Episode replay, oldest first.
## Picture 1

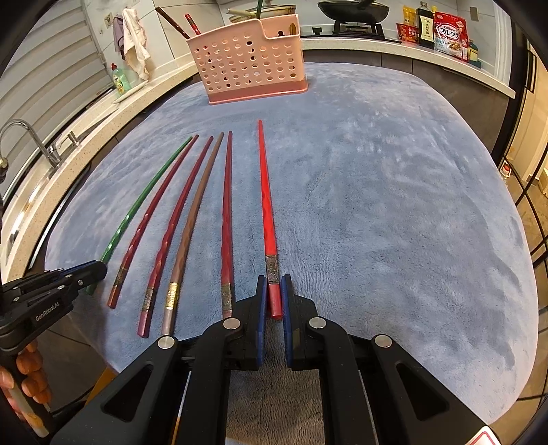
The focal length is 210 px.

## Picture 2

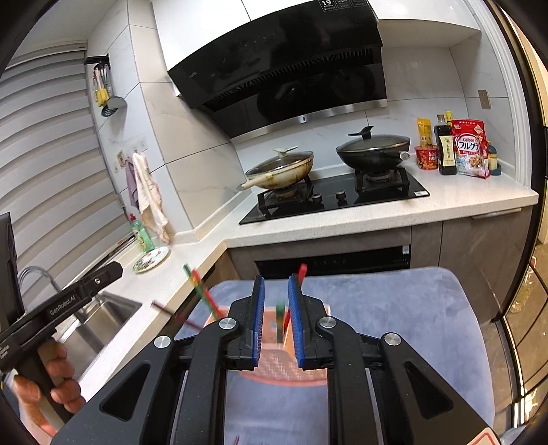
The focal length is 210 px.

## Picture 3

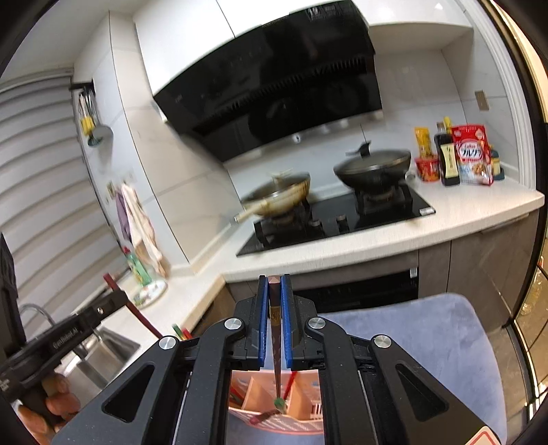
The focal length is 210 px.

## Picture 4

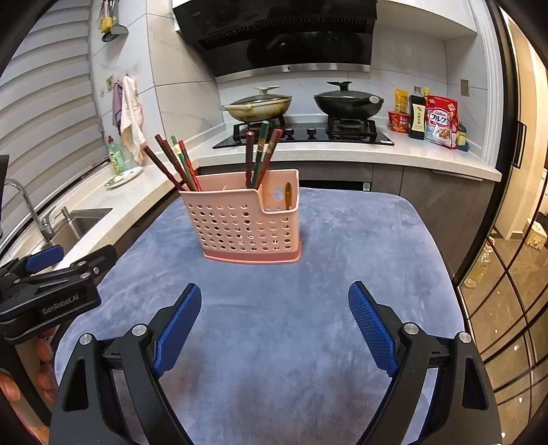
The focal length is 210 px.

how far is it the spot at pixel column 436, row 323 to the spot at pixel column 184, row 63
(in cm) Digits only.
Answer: 130.7
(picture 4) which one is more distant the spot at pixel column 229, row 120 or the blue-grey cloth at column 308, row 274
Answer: spot at pixel column 229, row 120
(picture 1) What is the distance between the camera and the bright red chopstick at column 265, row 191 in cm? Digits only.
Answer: 17.5
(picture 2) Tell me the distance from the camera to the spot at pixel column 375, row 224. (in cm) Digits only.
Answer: 60.0
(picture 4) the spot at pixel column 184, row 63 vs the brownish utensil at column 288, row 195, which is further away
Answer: spot at pixel column 184, row 63
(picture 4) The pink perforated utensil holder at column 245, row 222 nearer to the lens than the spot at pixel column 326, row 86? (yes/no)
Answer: Yes
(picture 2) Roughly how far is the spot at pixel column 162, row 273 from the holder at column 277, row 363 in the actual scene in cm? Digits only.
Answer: 61.9
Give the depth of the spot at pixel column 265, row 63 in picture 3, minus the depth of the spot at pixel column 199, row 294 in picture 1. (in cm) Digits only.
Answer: 46.0
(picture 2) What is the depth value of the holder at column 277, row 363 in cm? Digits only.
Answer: 26.0
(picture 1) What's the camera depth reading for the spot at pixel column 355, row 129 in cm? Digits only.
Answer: 21.1
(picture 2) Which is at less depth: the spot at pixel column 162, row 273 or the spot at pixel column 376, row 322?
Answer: spot at pixel column 376, row 322
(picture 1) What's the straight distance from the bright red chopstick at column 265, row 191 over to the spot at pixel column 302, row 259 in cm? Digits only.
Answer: 6.9
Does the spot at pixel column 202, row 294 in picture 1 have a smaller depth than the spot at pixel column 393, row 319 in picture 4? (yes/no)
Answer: No
